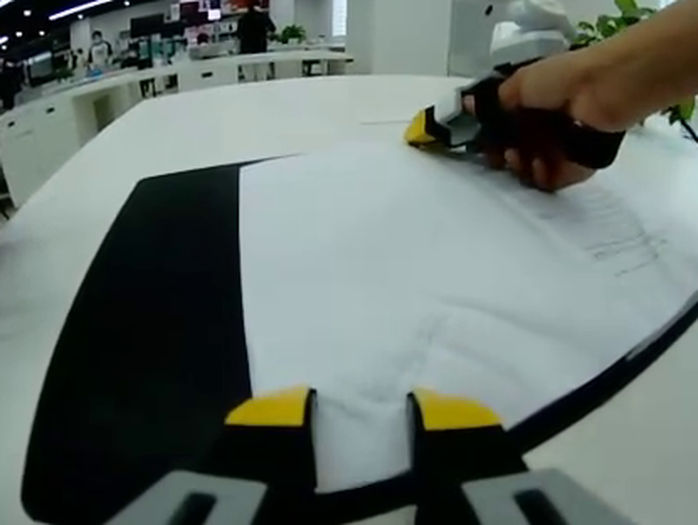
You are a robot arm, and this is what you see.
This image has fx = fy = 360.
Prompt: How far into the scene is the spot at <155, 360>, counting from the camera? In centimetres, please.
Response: ~13.8cm

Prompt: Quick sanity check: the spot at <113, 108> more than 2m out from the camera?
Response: Yes

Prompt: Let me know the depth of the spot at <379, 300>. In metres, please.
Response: ~0.168m

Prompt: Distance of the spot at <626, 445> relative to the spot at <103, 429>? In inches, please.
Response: ~8.2in

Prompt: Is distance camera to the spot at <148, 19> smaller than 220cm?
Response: No

